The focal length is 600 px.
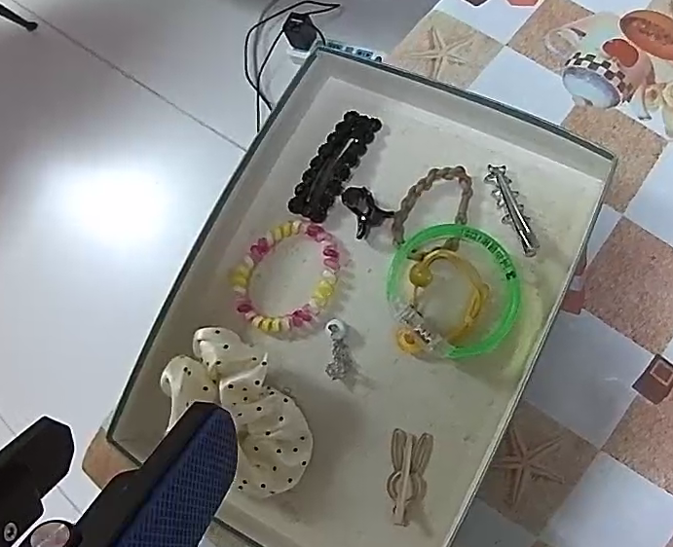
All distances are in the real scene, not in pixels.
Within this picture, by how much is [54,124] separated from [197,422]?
137.9 centimetres

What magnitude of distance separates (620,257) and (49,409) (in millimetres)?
1111

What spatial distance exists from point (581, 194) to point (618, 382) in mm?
118

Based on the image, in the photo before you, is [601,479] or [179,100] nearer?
[601,479]

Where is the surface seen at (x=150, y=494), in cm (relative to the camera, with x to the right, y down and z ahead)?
(-3.2, 3.6, 9.1)

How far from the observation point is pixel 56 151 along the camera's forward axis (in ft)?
4.084

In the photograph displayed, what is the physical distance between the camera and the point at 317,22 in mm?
1130

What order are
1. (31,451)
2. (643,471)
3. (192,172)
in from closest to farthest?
1. (31,451)
2. (643,471)
3. (192,172)

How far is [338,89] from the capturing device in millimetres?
409

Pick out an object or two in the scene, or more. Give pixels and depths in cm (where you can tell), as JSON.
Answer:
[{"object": "polka-dot scrunchie", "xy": [255, 421], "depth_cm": 33.7}, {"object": "green bangle", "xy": [457, 295]}, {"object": "silver clip", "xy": [513, 207], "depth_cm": 34.6}, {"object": "beaded bracelet", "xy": [289, 280]}, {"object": "black clip", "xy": [335, 165], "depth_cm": 38.2}, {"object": "shallow tray", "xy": [562, 149], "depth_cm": 33.9}]

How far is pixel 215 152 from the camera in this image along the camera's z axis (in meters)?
1.113

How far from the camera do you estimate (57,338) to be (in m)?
1.122

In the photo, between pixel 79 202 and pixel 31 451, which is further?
pixel 79 202

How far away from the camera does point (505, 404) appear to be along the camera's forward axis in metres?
0.327

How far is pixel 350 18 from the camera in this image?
1112 millimetres

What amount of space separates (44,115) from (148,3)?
36.0 centimetres

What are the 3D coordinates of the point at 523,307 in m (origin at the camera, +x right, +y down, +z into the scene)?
(0.108, 0.020, 0.337)

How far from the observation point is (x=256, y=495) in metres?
0.334
